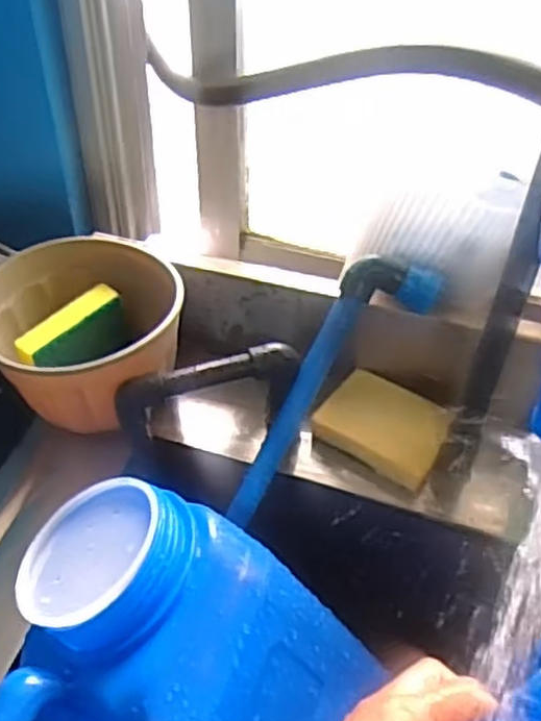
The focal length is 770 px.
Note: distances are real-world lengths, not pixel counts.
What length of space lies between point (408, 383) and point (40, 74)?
1.345ft

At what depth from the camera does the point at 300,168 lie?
0.78 metres

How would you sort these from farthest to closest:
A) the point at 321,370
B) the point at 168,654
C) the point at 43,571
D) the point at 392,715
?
the point at 321,370 → the point at 43,571 → the point at 168,654 → the point at 392,715

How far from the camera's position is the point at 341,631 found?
21.95 inches

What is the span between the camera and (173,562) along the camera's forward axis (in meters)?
0.46

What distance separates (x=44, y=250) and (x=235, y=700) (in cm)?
42.3

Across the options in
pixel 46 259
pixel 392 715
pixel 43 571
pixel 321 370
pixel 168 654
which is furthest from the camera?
pixel 46 259

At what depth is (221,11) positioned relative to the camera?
0.66 metres

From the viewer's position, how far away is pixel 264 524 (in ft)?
2.21

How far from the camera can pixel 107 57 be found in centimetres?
66.0

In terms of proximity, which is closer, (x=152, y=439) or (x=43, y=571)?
(x=43, y=571)

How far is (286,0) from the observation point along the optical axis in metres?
0.66

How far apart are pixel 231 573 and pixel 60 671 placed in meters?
0.12

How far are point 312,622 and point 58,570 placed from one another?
17.4cm

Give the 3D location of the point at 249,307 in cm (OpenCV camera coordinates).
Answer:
(-2.0, -4.7, 68.8)

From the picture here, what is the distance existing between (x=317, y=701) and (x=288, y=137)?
512 millimetres

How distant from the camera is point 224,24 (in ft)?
2.17

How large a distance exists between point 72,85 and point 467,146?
0.37 metres

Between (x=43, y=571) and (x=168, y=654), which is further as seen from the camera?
(x=43, y=571)

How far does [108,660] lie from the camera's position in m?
0.45

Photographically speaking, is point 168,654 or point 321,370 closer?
point 168,654

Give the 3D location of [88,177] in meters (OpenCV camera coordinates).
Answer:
(-0.172, -0.172, 0.709)

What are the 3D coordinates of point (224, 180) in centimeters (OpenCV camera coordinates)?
(-4.8, -18.1, 77.5)
